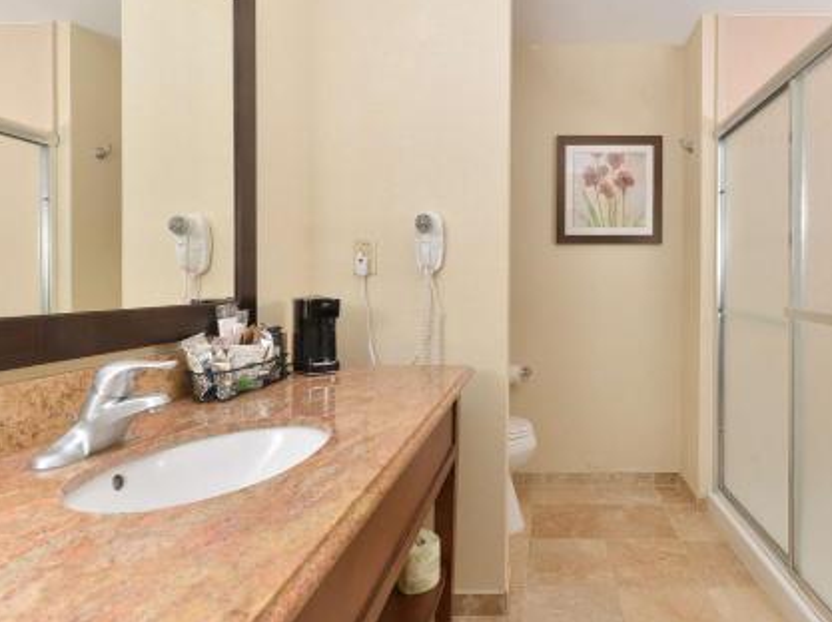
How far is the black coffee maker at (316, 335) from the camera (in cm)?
142.8
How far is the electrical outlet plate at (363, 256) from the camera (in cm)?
172.6
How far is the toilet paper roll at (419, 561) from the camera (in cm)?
136.9
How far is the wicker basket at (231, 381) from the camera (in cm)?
111.5
